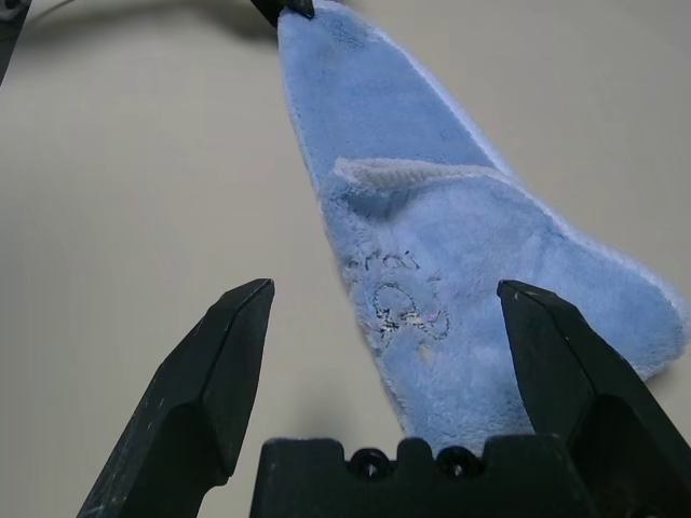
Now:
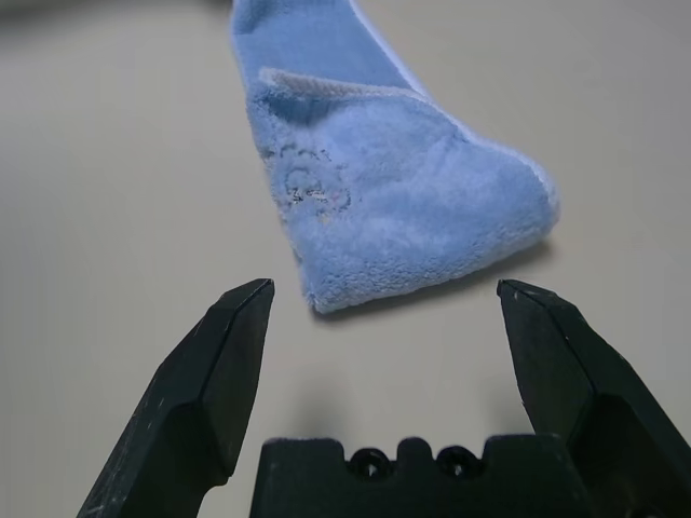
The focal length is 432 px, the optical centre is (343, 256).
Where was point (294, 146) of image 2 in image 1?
[378, 252]
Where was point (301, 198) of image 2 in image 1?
[396, 324]
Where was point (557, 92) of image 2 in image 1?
[646, 162]
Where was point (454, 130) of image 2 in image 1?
[547, 221]
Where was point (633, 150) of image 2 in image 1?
out of view
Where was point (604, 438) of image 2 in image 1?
on the gripper
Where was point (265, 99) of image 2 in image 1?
[343, 197]
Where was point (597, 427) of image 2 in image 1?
on the gripper
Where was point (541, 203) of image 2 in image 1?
[675, 333]
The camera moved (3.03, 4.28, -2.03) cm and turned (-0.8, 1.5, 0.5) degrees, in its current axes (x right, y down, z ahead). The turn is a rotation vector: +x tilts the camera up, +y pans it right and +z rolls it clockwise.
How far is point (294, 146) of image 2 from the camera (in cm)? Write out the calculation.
In image 1: (378, 252)
Lens distortion: small
With the camera's turn undone = (378, 252) rotated by (0.8, -1.5, -0.5) degrees = (367, 246)
Disparity in y = 246 - 146 = 100 px
Pixels from centre = 246 - 256 = -10 px
Depth = (focal length * move down - pixels from centre * move ahead) / disparity = (432 * 4.28 - (-10) * (-2.03)) / 100 = (1848.96 - 20.3) / 100 = 1828.66 / 100 = 18.3 cm
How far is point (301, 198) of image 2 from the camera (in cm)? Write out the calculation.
In image 1: (396, 324)
Lens distortion: small
With the camera's turn undone = (396, 324) rotated by (0.8, -1.5, -0.5) degrees = (385, 317)
Disparity in y = 317 - 198 = 119 px
Pixels from centre = 317 - 256 = 61 px
Depth = (focal length * move down - pixels from centre * move ahead) / disparity = (432 * 4.28 - 61 * (-2.03)) / 119 = (1848.96 - (-123.83)) / 119 = 1972.79 / 119 = 16.6 cm
